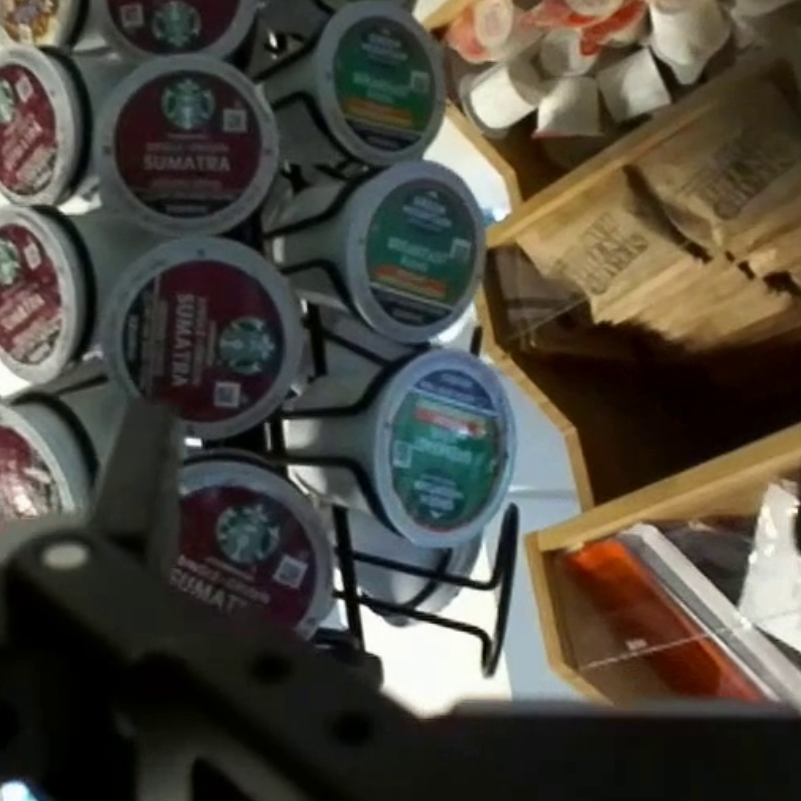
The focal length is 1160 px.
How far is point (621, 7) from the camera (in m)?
0.50
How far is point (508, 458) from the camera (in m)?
0.30
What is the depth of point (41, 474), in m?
0.28
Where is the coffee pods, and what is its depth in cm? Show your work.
Position in the image: (190, 141)
Edge pixels: (92, 145), (279, 145)
Apparent size = 279 - 92 = 187 px
True size ≈ 5.0 cm
Distance from the camera = focal length × true size / apparent size = 1160 × 5.0 / 187 = 31.0 cm
